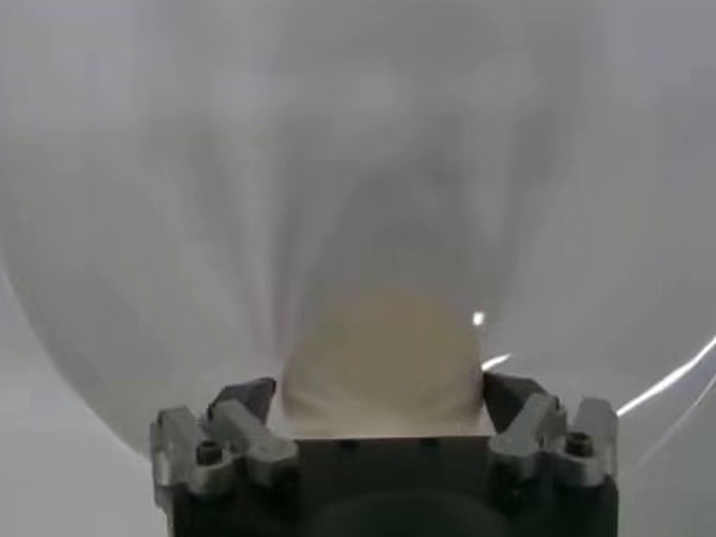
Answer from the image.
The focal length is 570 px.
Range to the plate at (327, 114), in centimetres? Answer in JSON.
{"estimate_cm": 23.2}

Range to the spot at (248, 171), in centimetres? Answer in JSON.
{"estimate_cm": 23.3}

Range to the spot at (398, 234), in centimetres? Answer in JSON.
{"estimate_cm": 23.9}

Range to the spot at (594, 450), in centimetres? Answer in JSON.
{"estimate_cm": 12.8}

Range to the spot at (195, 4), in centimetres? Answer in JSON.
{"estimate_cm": 22.2}

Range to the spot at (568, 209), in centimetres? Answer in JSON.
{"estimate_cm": 23.9}

